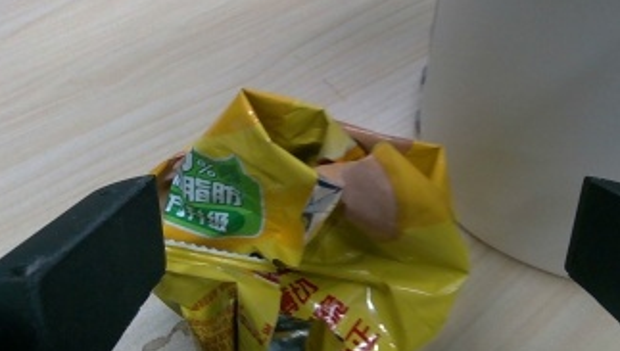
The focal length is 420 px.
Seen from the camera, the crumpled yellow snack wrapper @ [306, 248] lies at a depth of 11.6 centimeters.
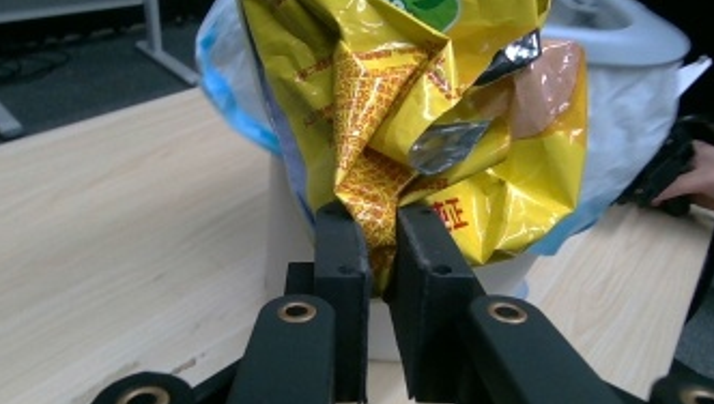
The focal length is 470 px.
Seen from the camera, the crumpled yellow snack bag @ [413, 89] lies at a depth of 9.6 centimeters.
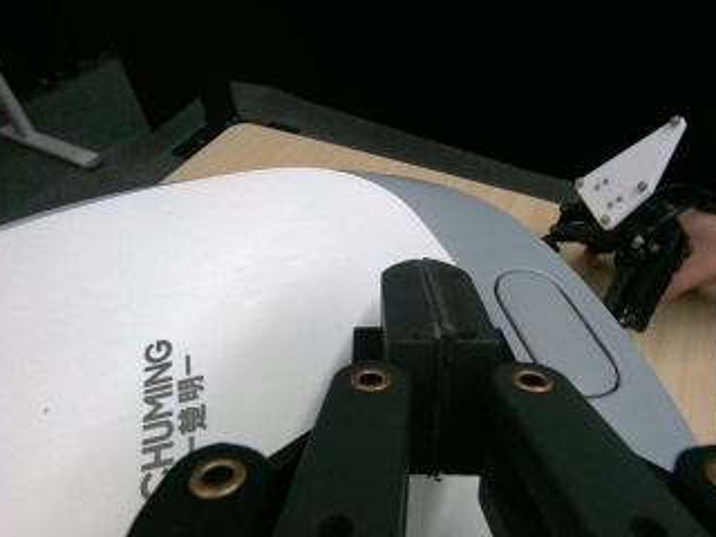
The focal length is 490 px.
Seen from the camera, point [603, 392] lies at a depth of 10.8 centimeters.
